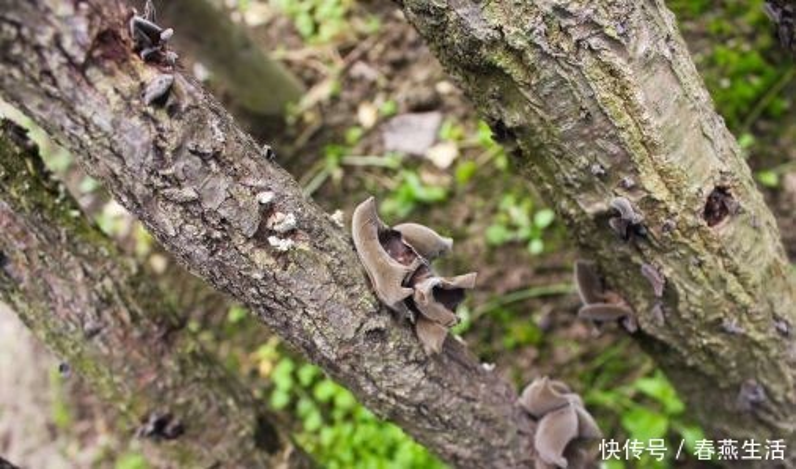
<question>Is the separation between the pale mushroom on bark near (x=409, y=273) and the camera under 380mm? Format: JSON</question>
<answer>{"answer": false}</answer>
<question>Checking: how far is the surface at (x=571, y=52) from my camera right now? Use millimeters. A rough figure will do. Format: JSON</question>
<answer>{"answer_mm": 627}</answer>
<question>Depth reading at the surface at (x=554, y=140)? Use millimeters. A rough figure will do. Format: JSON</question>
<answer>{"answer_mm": 669}</answer>
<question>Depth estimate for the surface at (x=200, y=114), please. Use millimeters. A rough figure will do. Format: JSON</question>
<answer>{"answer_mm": 554}</answer>
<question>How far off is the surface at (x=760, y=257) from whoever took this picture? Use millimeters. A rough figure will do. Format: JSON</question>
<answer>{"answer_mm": 729}</answer>
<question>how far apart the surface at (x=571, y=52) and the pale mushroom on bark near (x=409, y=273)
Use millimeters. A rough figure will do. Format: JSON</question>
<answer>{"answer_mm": 140}</answer>
